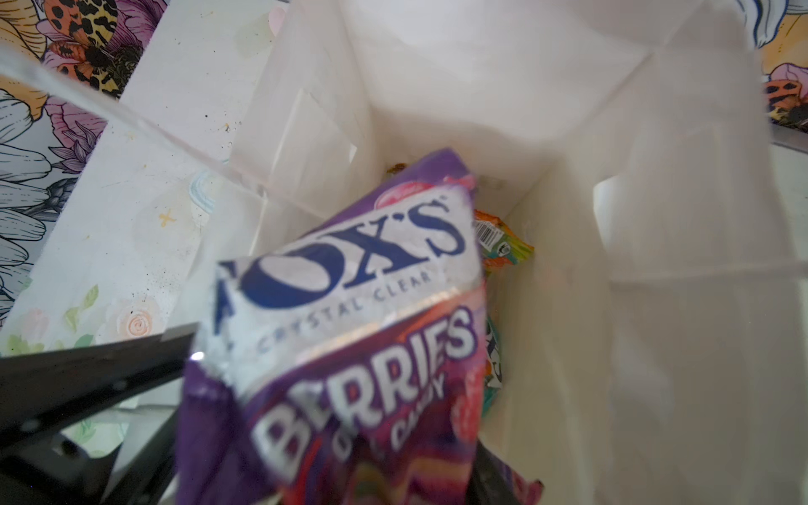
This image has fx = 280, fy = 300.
Q: What's the left/right, up/down, in/out move that gets the jaws onto the purple packet at 332,405? Round it.
A: 1 cm left, 4 cm up and 2 cm back in the gripper frame.
